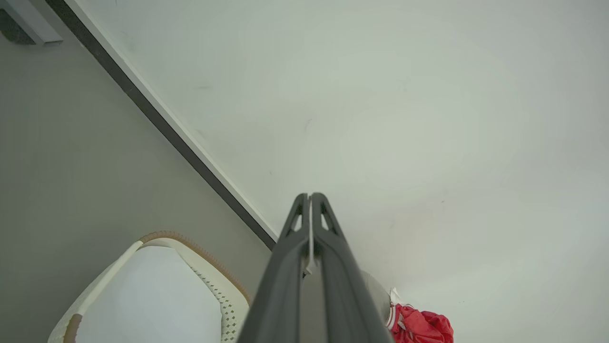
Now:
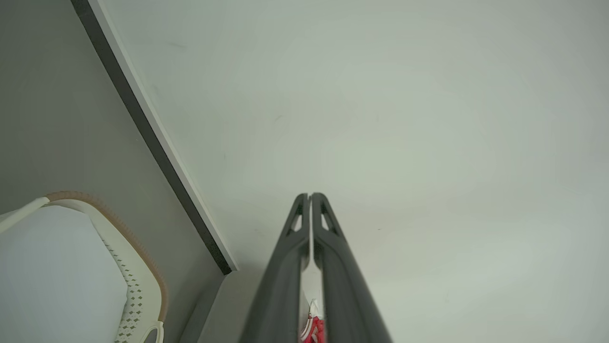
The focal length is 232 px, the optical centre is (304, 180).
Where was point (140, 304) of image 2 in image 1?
[233, 317]
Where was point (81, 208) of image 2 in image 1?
[168, 244]
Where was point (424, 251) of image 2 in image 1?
[502, 213]
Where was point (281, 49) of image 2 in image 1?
[292, 58]
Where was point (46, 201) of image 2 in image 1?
[140, 244]
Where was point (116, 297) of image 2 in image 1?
[213, 315]
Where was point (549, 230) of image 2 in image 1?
out of view
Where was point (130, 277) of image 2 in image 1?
[220, 295]
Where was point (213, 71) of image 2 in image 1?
[240, 99]
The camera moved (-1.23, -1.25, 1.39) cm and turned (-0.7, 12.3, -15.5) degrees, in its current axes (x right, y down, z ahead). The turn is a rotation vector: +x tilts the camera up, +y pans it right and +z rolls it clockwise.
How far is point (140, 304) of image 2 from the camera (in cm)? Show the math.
Match in image 1: (233, 317)
Lens distortion: too large to triangulate
Estimated depth ≈ 43.7 cm
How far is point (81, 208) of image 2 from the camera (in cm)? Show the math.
Match in image 1: (168, 244)
Lens distortion: too large to triangulate
Estimated depth ≈ 33.8 cm
